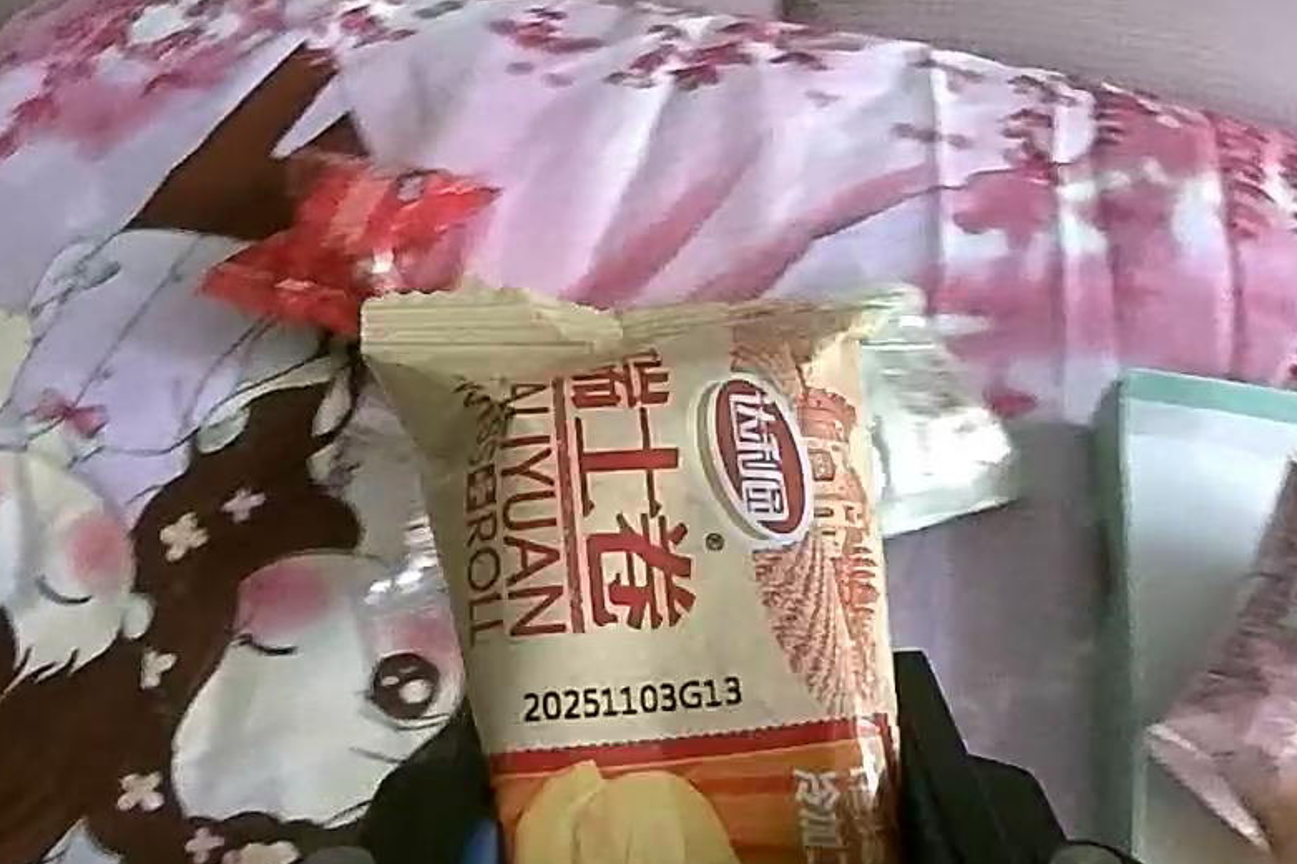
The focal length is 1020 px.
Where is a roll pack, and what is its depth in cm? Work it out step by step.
Location: (670, 658)
Edges: (469, 708), (893, 679)
Size in the image = √((893 − 469)² + (708 − 679)²) = 425 px
Real size ≈ 4.3 cm
Distance = focal length × real size ÷ size in the image = 1020 × 4.3 ÷ 425 = 10.3 cm
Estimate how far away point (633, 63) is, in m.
0.389
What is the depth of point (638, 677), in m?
0.096
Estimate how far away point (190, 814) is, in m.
0.232
